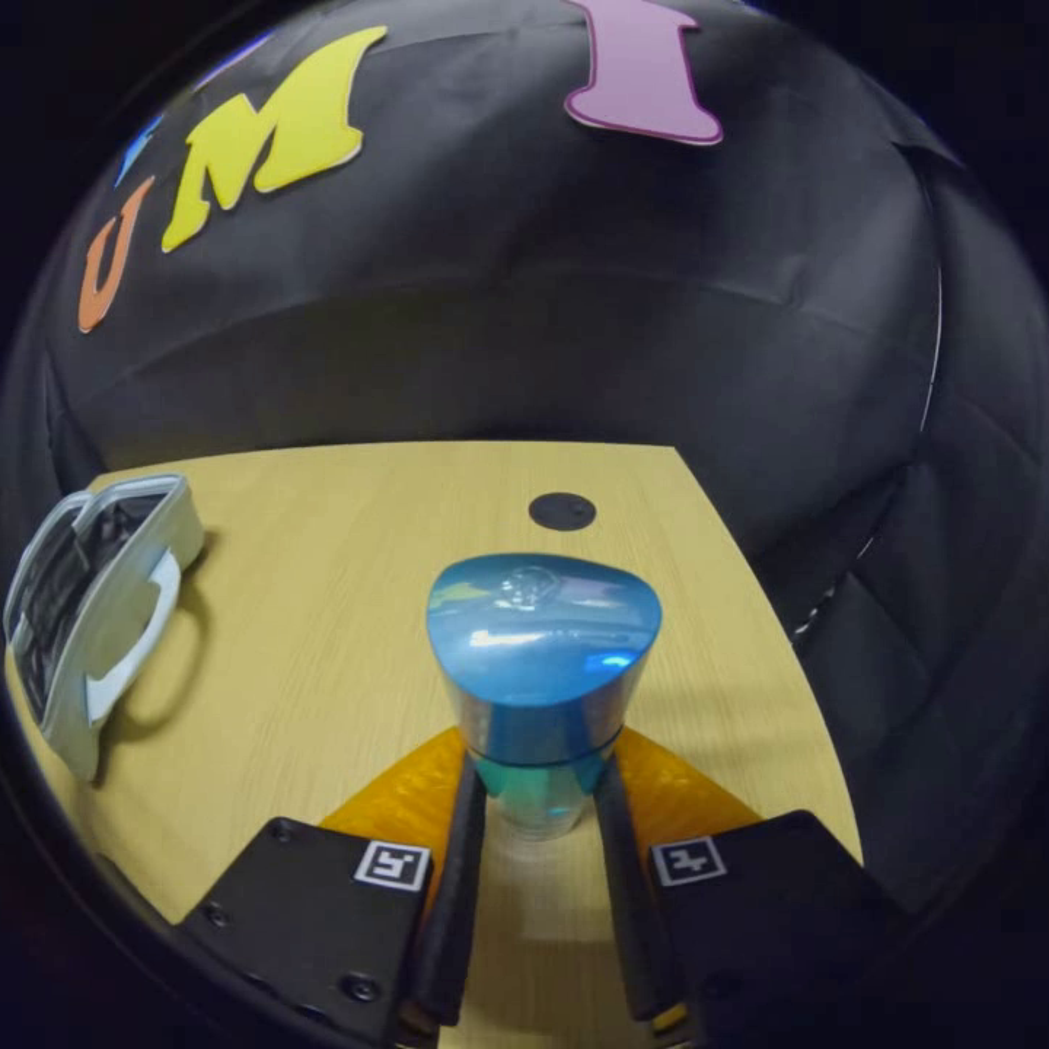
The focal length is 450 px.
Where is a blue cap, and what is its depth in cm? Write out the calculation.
Position in the image: (544, 621)
Endpoints: (437, 659), (644, 659)
Size in pixels = 644 − 437 = 207 px
Physical size ≈ 3.7 cm
Depth = focal length × physical size ÷ size in pixels = 450 × 3.7 ÷ 207 = 8.0 cm
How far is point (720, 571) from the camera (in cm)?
32.1
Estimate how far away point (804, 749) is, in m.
0.19
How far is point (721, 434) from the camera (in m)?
0.49
